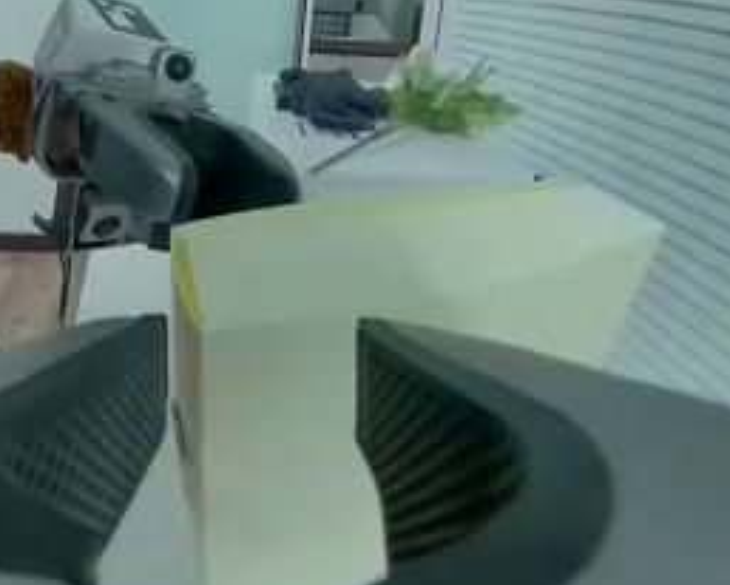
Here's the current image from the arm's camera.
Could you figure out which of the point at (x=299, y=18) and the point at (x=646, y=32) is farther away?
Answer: The point at (x=299, y=18) is farther.
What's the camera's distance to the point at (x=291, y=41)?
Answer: Somewhere near 1338 millimetres.
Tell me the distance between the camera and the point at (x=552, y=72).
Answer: It's 548 millimetres away.
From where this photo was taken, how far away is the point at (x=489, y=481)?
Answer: Looks like 86 millimetres.
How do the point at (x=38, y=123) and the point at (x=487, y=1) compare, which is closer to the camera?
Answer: The point at (x=38, y=123) is nearer.
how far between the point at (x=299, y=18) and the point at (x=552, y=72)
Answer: Just about 1090 millimetres.
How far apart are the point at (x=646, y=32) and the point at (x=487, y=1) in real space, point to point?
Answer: About 292 millimetres apart.
